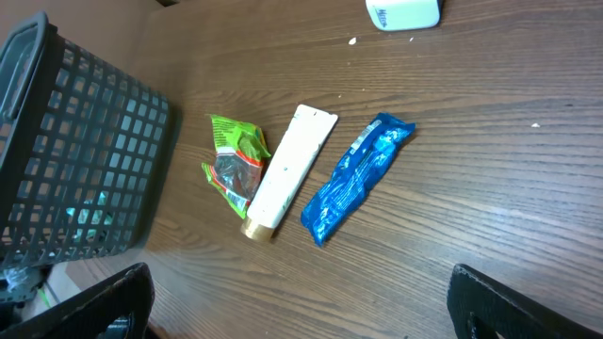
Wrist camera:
Sliding a ruler held flat across the picture from its bottom edge upward, which of the gold cap at (x=256, y=231) or the white tube does the ruler reach first?
the gold cap
If fog creeps into the image from the top edge, which of the white tube or the gold cap at (x=256, y=231) is swallowed first?
the white tube
